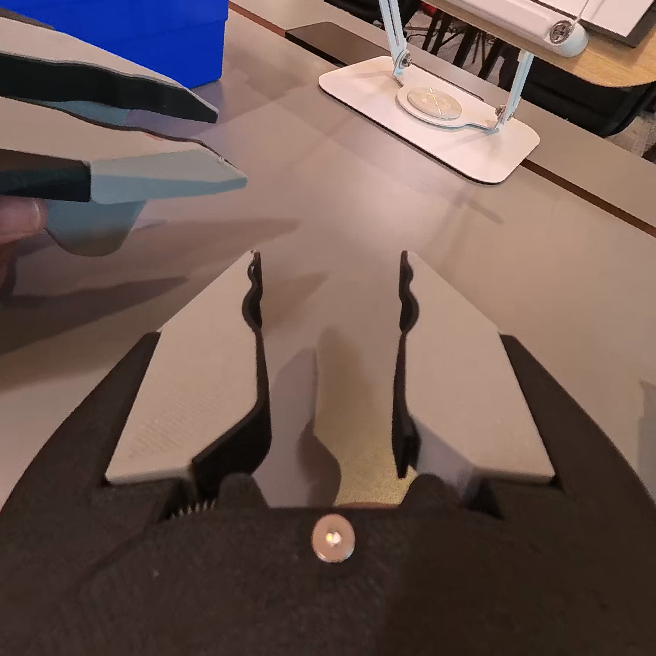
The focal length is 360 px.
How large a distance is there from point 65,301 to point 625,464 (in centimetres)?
22.6

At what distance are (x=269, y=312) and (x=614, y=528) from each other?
17.3 centimetres

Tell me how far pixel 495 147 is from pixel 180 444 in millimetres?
409

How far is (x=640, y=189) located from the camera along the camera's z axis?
14.99 inches

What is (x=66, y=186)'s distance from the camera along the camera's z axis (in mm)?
108

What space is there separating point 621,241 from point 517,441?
0.352m

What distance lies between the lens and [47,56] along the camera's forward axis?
0.124 metres

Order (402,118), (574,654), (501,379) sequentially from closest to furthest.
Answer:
(574,654) → (501,379) → (402,118)

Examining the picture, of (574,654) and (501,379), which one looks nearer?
(574,654)

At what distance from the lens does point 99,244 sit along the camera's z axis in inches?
5.89

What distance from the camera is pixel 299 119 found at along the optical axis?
32.2cm

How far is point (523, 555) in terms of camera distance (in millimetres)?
52

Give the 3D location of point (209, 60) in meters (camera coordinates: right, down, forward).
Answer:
(-0.109, -0.246, 0.307)

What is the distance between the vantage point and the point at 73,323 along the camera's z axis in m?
0.182

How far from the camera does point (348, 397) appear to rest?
0.191 m

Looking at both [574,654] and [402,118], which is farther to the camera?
[402,118]

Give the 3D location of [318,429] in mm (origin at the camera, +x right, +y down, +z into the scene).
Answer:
(-5, 47, 180)

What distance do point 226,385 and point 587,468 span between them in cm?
6.9

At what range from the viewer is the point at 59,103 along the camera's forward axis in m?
0.138

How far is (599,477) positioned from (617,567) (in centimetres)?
1.4

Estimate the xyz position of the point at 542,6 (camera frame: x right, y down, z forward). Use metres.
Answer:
(0.132, -0.198, 0.202)

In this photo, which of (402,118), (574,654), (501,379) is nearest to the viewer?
(574,654)

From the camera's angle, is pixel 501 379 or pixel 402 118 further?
pixel 402 118
